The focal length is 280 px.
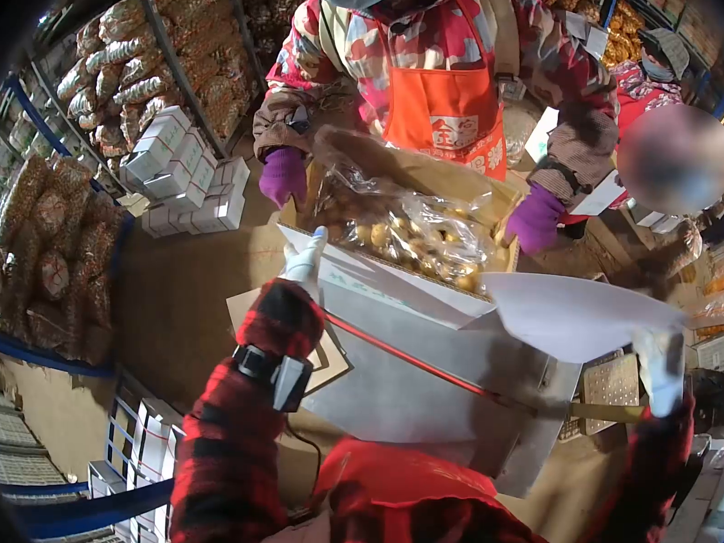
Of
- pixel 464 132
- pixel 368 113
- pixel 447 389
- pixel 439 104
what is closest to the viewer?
pixel 439 104

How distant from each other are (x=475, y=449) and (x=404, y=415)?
0.669 feet

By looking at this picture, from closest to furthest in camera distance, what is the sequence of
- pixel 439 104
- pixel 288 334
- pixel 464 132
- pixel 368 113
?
pixel 288 334 → pixel 439 104 → pixel 464 132 → pixel 368 113

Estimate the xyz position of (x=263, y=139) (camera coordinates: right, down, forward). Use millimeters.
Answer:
(-180, -240, 448)

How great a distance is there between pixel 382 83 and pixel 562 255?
5.836 feet

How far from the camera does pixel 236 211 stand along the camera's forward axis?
5.411 feet

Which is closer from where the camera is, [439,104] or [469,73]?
[469,73]

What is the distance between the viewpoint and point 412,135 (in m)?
0.494

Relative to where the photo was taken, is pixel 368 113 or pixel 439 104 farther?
pixel 368 113

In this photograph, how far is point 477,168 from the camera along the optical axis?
55.8 cm

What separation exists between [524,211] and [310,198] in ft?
1.343

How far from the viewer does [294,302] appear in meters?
0.335

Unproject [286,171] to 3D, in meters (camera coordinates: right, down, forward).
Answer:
(-0.135, -0.179, 0.468)

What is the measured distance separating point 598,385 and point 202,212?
239.1 cm

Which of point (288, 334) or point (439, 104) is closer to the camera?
point (288, 334)

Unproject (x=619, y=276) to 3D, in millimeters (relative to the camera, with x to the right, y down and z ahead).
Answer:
(2184, 1, 1634)

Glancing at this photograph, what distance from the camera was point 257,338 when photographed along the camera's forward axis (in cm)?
31.6

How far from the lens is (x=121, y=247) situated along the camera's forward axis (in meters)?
1.665

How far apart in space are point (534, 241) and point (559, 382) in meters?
0.464

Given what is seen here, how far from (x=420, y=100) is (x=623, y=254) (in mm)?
2661

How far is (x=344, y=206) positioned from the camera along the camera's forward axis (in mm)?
590

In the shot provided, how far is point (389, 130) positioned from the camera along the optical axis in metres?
0.511

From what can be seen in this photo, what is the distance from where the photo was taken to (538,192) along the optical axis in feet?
1.224
